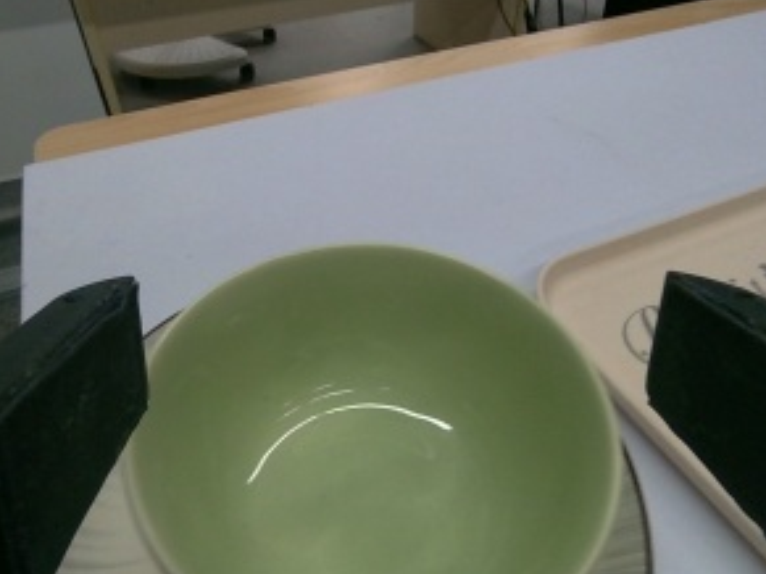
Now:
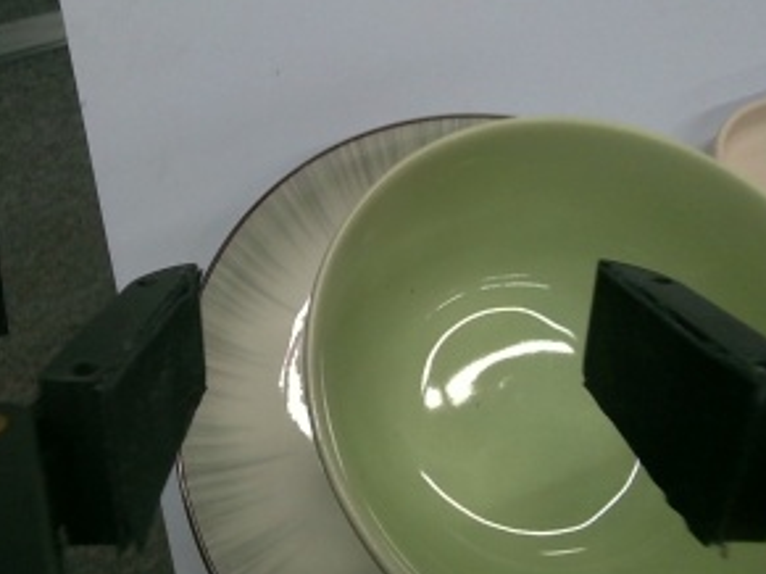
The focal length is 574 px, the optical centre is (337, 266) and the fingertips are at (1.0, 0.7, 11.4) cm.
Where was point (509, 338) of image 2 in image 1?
[352, 433]
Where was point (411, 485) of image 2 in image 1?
[251, 571]
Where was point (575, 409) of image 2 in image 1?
[414, 495]
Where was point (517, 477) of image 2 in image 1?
[361, 562]
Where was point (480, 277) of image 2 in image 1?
[324, 384]
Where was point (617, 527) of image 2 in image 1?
out of view
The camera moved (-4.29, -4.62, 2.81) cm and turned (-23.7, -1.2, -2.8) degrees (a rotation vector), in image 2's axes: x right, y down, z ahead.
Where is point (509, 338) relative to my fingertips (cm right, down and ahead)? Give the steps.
Same point in image 1: (352, 433)
Lens distortion: small
With the camera's turn undone = (352, 433) rotated by (23.7, 1.2, 2.8) degrees = (361, 192)
Parallax in x = 361 − 509 = -148 px
Pixels from centre = 361 − 337 = 24 px
Depth = (focal length × move right − pixels from centre × move ahead) / parallax = (574 × (-4.29) − 24 × 2.81) / (-148) = (-2462.46 − 67.44) / (-148) = -2529.9 / (-148) = 17.1 cm
Right of the camera = (x − centre x) × depth / focal length = (509 − 337) × 17.1 / 574 = 5.1 cm
Down from the camera = (y − centre y) × depth / focal length = (338 − 266) × 17.1 / 574 = 2.1 cm
From the fingertips = (right, down, depth) − fingertips = (5.1, 2.1, 17.1) − (1.0, 0.7, 11.4) = (4.1, 1.4, 5.7) cm
Between the fingers? no
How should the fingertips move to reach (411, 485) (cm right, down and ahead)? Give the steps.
Same point in image 1: (251, 571)
Lens distortion: small
With the camera's turn undone = (251, 571) rotated by (23.7, 1.2, 2.8) degrees = (265, 305)
Parallax in y = 305 − 485 = -180 px
Pixels from centre = 305 − 266 = 39 px
Depth = (focal length × move down − pixels from centre × move ahead) / parallax = (574 × (-4.62) − 39 × 2.81) / (-180) = (-2651.88 − 109.59) / (-180) = -2761.47 / (-180) = 15.3 cm
Right of the camera = (x − centre x) × depth / focal length = (411 − 337) × 15.3 / 574 = 2.0 cm
Down from the camera = (y − centre y) × depth / focal length = (485 − 266) × 15.3 / 574 = 5.8 cm
From the fingertips = (right, down, depth) − fingertips = (2.0, 5.8, 15.3) − (1.0, 0.7, 11.4) = (1.0, 5.1, 3.9) cm
Between the fingers? no
